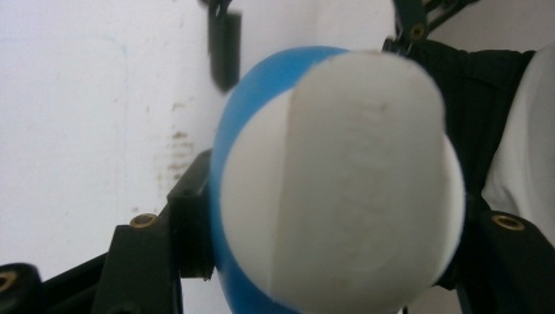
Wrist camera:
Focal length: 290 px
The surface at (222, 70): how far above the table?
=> 150 mm.
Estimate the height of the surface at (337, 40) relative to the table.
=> 0 mm.
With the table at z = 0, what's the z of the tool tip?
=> 193 mm.
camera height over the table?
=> 307 mm.
